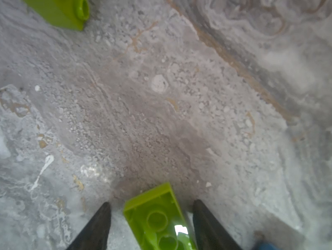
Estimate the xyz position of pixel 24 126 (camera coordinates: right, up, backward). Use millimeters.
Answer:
(-91, -1, -81)

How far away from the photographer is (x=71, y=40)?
3.09 inches

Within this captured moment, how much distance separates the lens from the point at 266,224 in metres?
0.104

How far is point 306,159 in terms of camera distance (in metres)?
0.101

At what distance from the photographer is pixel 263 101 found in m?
0.094

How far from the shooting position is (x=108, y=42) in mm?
81

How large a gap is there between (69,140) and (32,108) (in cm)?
2.9

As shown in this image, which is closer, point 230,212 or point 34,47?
point 34,47

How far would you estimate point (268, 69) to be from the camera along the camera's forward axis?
0.302 feet

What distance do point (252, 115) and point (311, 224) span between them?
86 millimetres

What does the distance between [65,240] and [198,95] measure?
0.131 meters

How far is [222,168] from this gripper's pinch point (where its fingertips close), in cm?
5.3

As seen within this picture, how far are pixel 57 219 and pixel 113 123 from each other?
7.5 centimetres

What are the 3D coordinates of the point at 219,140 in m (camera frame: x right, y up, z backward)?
(0.034, -0.010, -0.094)

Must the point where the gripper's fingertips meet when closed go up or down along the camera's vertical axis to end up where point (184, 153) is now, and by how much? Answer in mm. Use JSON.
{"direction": "up", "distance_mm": 35}

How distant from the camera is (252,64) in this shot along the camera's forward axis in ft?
0.297

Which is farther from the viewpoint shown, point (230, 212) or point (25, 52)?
point (230, 212)

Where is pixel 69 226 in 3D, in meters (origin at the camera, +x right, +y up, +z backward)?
(-0.068, -0.067, -0.091)

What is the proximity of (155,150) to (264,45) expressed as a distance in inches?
3.48

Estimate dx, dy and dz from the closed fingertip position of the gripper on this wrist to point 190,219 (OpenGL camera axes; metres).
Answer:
(0.026, -0.009, -0.004)

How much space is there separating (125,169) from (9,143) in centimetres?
7.7

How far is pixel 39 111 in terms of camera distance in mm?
81

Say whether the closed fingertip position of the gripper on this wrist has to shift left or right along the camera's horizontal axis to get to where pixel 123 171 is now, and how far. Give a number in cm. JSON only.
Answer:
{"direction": "left", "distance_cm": 1.9}

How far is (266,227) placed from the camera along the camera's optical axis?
104 millimetres
